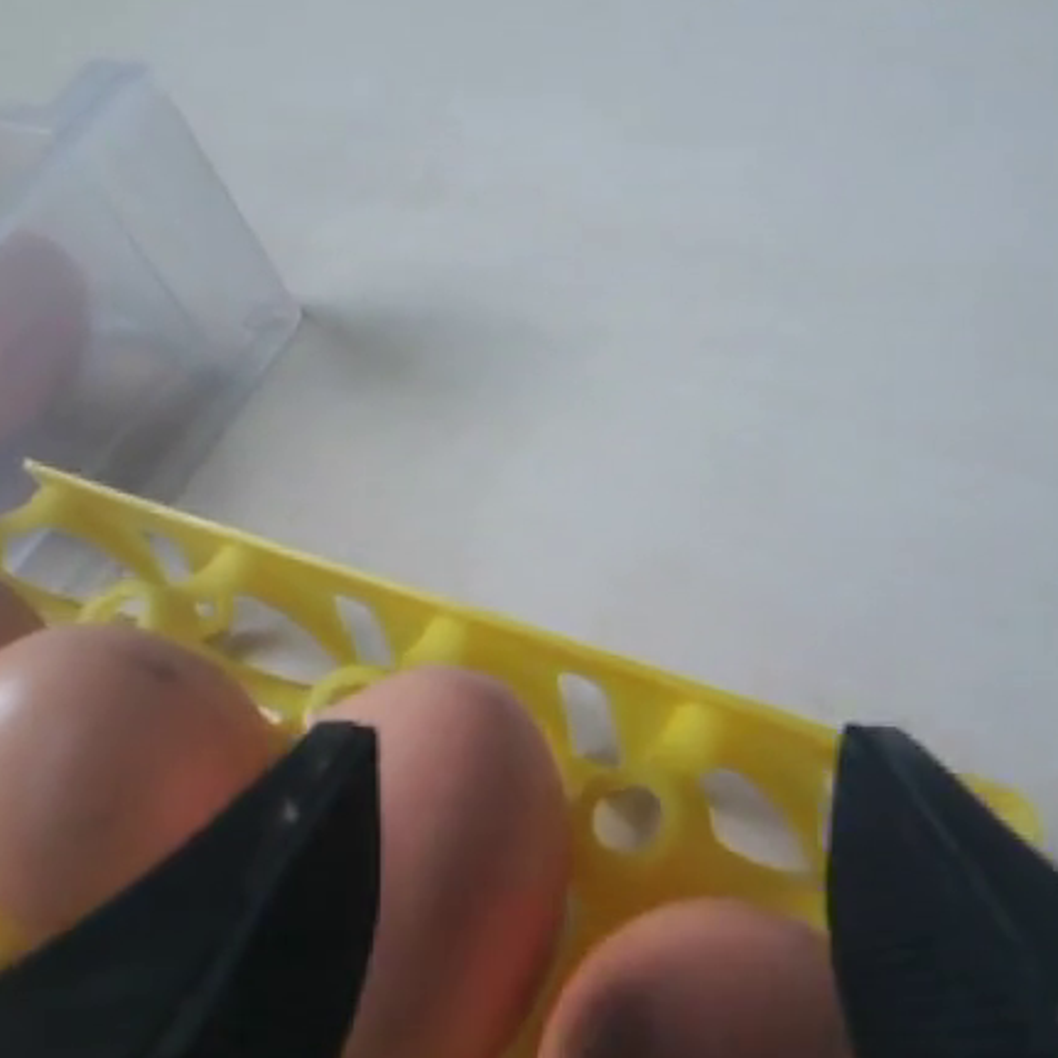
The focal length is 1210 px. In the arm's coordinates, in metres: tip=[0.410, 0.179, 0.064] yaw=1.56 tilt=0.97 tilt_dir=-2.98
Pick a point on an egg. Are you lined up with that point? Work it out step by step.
Egg: at (695, 1015)
Going straight down, the gripper lands at: (666, 888)
Offset right in the image ≈ 0.005 m
Offset up in the image ≈ -0.015 m
Image right, in the arm's axes = (cos(yaw), sin(yaw)) = (cos(1.56), sin(1.56)) = (0.011, 1.000)
Image up, in the arm's axes = (-sin(yaw), cos(yaw)) = (-1.000, 0.011)
Move = offset right * image right + offset up * image up = 0.005 * (0.011, 1.000) + (-0.015) * (-1.000, 0.011) = (0.015, 0.005) m
New position = tip + move = (0.410, 0.179) + (0.015, 0.005) = (0.425, 0.184) m
Length of the move = sqrt(0.015^2 + 0.005^2) = 0.016 m
Lined up (within 0.02 m)? 0.016 < 0.02, so yes
